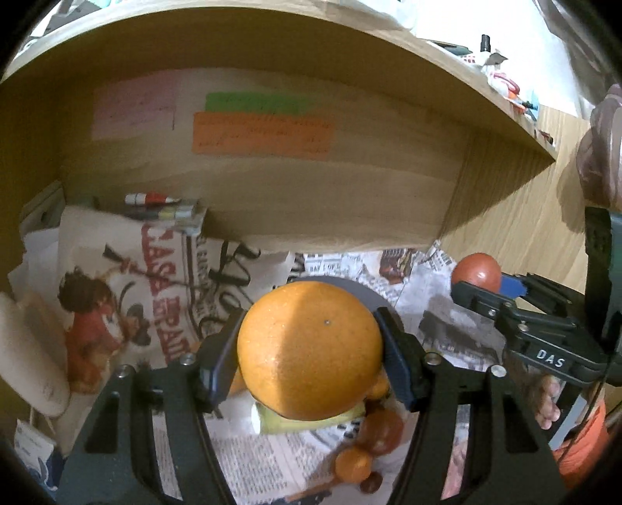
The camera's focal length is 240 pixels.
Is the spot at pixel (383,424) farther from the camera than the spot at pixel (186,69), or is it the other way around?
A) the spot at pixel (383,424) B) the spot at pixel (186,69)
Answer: B
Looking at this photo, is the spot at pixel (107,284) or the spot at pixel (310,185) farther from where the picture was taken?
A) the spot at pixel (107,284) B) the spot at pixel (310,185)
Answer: B
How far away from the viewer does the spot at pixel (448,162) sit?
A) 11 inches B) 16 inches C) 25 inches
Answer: B
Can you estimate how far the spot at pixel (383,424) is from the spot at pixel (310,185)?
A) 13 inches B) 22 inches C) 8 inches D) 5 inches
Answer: A
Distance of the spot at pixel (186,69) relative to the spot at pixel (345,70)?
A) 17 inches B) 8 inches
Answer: B
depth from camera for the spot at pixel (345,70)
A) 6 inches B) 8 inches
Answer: B
